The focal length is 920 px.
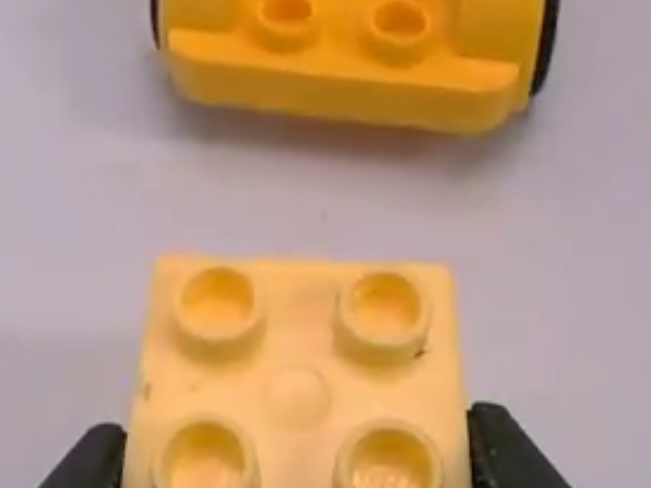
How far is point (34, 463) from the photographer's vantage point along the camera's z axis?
11.9 centimetres

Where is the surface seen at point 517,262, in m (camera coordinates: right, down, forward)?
(0.028, 0.002, 0.138)

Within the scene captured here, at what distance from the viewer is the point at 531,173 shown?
0.15 metres

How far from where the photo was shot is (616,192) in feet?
0.48

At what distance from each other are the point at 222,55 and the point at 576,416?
0.228ft

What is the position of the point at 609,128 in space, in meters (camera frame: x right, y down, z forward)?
(0.047, -0.019, 0.153)

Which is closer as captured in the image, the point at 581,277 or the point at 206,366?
the point at 206,366

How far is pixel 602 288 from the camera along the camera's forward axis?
136 millimetres

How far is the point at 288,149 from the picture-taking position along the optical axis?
0.15 meters

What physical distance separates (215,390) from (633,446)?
5.9cm

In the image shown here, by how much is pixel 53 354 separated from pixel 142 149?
0.125 ft

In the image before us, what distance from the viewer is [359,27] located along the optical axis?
13.5 cm

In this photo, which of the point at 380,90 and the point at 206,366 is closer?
the point at 206,366

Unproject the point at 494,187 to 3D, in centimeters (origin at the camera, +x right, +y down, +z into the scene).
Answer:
(2.6, -0.9, 14.6)

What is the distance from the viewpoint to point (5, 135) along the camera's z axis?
0.492 ft

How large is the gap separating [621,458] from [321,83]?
64mm

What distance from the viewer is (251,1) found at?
0.447 ft

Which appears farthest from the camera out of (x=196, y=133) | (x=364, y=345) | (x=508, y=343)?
(x=196, y=133)

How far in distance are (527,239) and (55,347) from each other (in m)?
0.07

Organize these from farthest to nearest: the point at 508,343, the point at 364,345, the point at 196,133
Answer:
1. the point at 196,133
2. the point at 508,343
3. the point at 364,345

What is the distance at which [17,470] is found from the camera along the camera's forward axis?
4.68 inches
